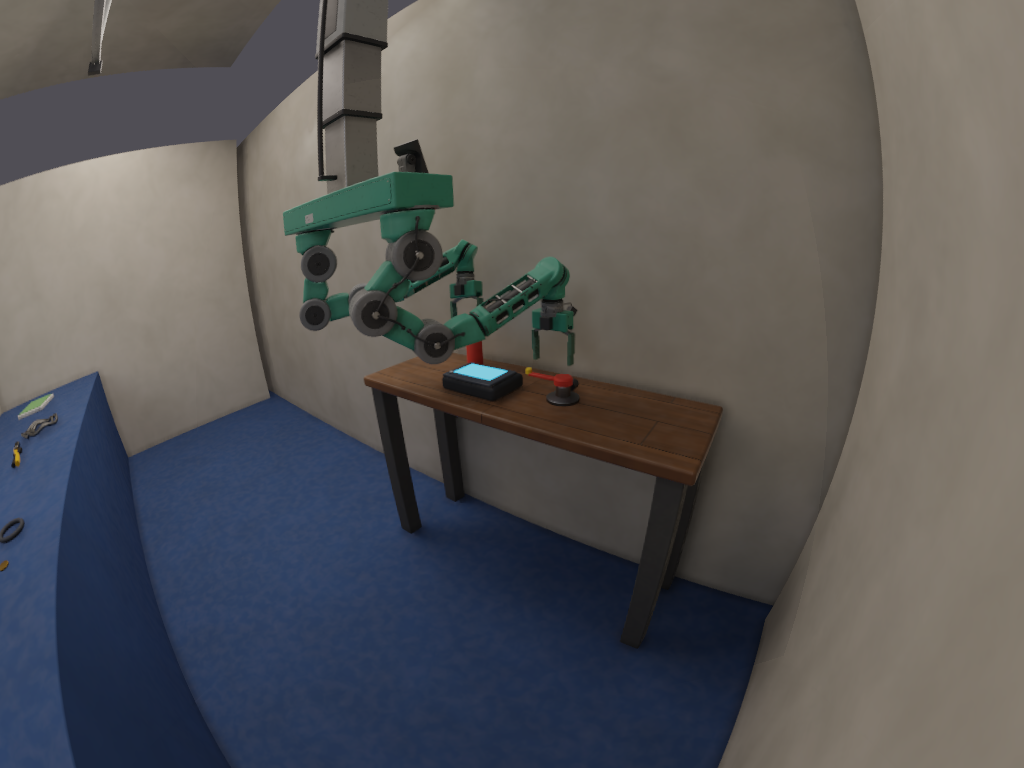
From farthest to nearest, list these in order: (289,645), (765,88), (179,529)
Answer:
1. (179,529)
2. (289,645)
3. (765,88)

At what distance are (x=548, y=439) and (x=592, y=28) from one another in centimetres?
126.1

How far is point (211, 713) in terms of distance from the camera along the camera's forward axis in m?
0.730

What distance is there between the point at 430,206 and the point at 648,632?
56.79 inches

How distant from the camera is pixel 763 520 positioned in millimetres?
1094

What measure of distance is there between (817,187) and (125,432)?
4255mm

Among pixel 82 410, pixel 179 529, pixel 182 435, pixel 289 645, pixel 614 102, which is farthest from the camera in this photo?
pixel 182 435

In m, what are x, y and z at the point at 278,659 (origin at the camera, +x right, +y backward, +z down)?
(-0.819, -1.009, 0.967)

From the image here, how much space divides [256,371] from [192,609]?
2.495m

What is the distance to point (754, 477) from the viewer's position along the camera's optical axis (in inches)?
42.54

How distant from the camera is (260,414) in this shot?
9.708 ft

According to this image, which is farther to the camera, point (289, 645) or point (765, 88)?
point (289, 645)

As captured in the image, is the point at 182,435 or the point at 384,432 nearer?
the point at 384,432

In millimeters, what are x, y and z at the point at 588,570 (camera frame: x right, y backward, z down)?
(303, -1459, 740)

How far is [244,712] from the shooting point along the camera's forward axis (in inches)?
30.61

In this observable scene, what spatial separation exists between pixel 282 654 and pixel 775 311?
1913 millimetres

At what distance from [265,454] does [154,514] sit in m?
0.900

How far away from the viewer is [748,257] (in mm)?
912

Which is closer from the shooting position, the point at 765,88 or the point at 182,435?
the point at 765,88

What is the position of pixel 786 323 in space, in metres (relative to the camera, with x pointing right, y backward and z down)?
(0.740, -0.901, -0.163)

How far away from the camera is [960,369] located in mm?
273

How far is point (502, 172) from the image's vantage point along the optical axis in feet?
4.165

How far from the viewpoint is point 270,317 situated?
9.617ft
